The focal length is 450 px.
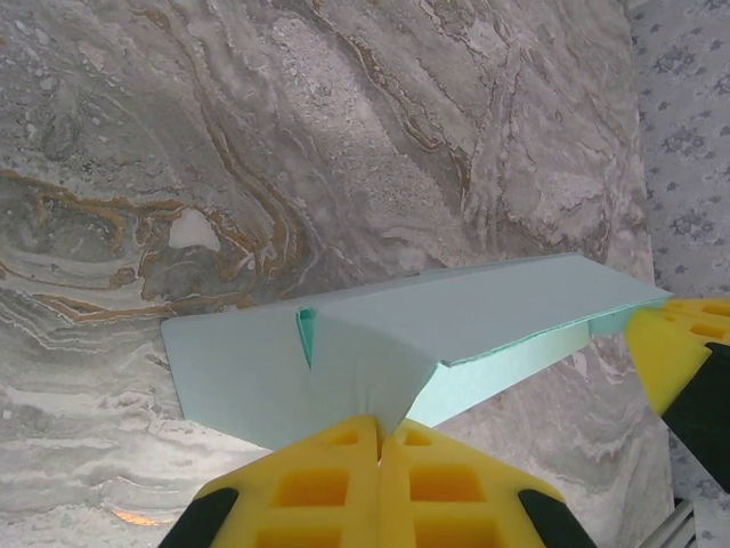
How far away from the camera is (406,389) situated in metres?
0.090

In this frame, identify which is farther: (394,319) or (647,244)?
(647,244)

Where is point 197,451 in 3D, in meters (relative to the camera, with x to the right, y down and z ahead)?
(-0.071, 0.073, 0.183)

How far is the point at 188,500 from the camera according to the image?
0.588 ft

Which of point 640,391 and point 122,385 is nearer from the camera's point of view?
point 122,385

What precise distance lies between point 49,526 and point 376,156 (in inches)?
8.79

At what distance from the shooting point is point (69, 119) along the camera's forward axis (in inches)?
6.43

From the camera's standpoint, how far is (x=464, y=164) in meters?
0.322

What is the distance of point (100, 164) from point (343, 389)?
0.135 meters

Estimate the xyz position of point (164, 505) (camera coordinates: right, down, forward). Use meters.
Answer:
(-0.080, 0.090, 0.173)

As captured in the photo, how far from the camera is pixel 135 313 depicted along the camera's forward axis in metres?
0.172

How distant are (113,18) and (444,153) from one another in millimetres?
203

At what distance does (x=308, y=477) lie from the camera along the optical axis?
0.070 m

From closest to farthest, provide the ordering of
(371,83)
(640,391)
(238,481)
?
(238,481)
(371,83)
(640,391)

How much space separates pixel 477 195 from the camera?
32.9 cm

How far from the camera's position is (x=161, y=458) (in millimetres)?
174

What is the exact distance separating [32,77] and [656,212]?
2.320 feet

